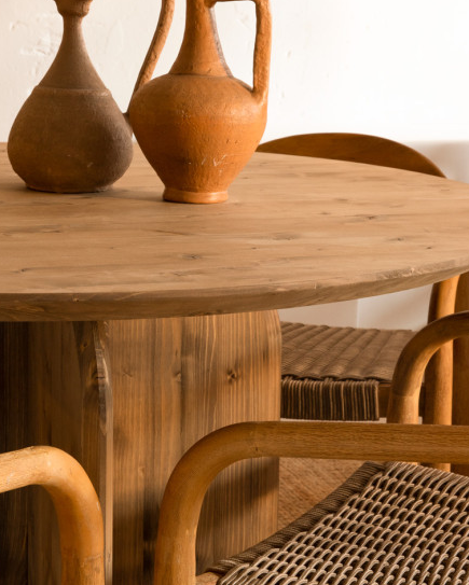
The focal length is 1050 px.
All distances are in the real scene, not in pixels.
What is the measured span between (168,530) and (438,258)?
0.40 m

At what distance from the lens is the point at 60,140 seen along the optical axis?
139 centimetres

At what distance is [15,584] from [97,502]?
1.71 ft

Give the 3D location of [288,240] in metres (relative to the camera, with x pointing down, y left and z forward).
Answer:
(-0.06, -0.06, 1.19)

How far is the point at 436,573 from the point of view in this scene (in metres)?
1.07

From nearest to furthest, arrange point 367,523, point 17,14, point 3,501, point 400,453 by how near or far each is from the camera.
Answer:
point 400,453 → point 367,523 → point 3,501 → point 17,14

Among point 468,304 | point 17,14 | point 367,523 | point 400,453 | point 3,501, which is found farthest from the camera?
point 17,14

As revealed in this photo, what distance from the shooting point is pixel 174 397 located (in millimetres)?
1326

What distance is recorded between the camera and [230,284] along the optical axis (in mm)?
966

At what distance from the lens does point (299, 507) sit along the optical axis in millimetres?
2451

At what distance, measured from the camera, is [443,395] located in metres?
1.66

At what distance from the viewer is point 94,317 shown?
0.93 meters

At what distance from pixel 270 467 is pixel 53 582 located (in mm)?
336

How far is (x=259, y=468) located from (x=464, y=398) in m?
0.63

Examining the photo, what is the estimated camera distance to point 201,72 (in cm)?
131

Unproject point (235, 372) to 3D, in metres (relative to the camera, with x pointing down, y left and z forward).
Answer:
(0.11, 0.00, 1.39)

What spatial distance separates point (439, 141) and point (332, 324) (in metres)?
0.66

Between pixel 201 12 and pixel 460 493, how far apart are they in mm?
672

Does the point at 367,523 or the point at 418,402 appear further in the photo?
the point at 418,402

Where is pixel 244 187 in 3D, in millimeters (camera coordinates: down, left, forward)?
(-156, -14, 1560)

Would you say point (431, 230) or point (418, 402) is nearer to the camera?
point (431, 230)

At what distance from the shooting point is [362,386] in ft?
5.54
